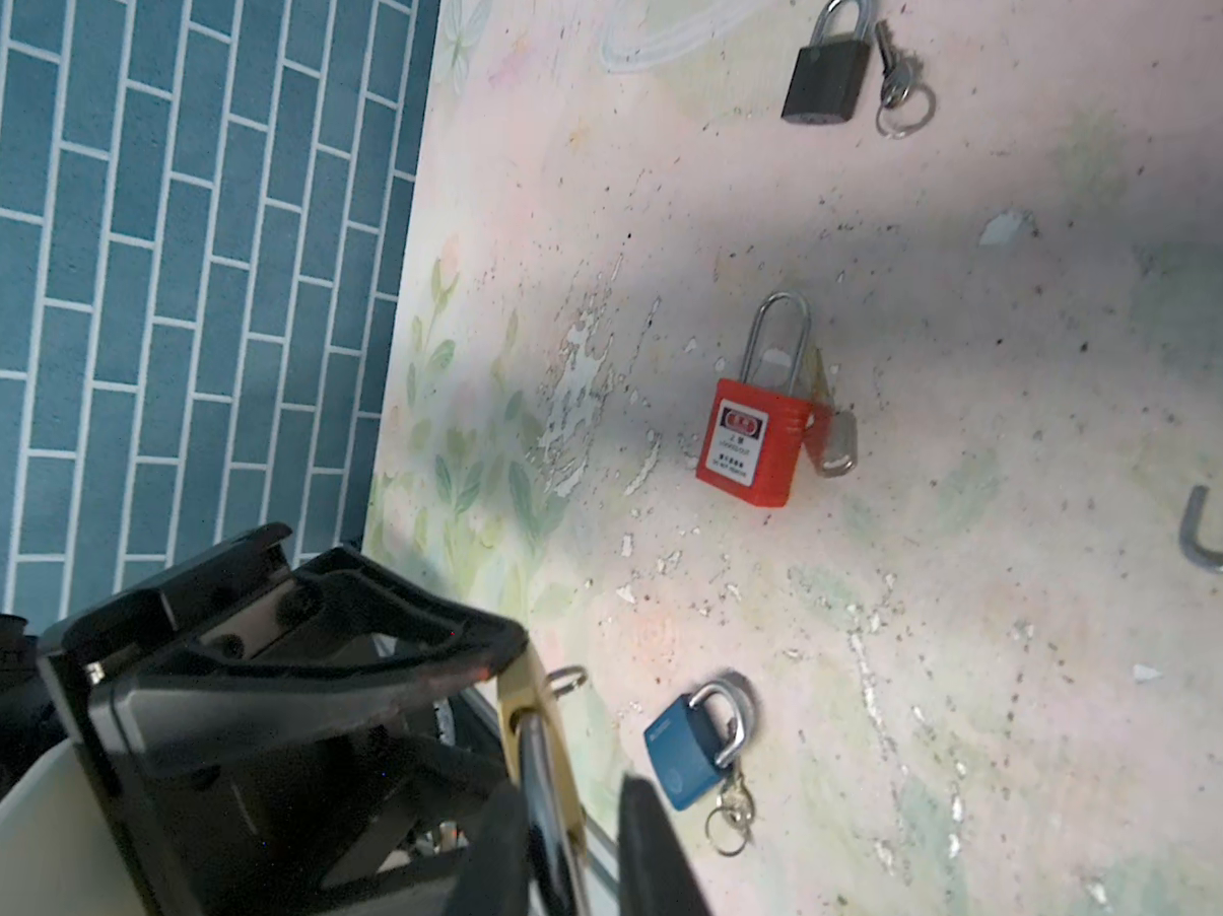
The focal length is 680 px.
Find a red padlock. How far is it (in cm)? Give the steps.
Pixel: (759, 423)
Edges: (729, 492), (810, 315)
Span in the image = √((810 − 729)² + (492 − 315)²) = 195 px
Actual span ≈ 8.0 cm
Depth = focal length × actual span / span in the image = 680 × 8.0 / 195 = 27.9 cm
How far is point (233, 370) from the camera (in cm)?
68.8
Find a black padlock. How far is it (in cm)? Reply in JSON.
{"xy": [826, 80], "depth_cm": 28.9}
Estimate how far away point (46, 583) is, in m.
0.630
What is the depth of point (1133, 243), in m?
0.207
